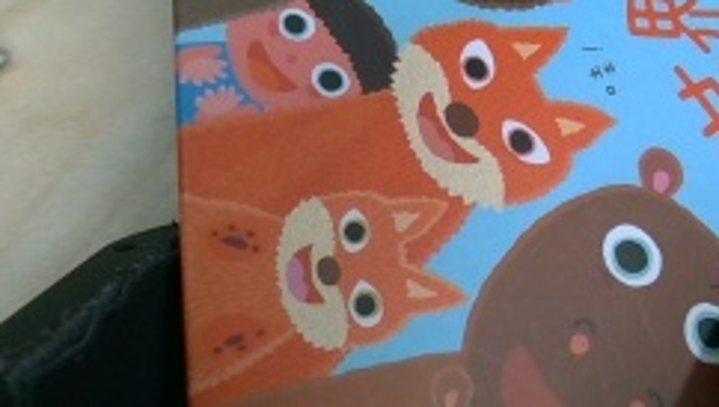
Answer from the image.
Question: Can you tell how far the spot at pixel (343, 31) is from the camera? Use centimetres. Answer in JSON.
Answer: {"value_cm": 9.1}

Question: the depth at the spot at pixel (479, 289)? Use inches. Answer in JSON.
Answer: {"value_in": 3.2}

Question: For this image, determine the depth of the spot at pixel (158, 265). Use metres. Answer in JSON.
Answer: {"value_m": 0.078}

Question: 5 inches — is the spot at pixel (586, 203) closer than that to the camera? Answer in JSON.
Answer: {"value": true}

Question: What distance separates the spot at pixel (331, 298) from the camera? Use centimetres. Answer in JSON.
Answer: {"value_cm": 8.0}

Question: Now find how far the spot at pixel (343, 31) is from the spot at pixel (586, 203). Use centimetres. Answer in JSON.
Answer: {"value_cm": 4.2}

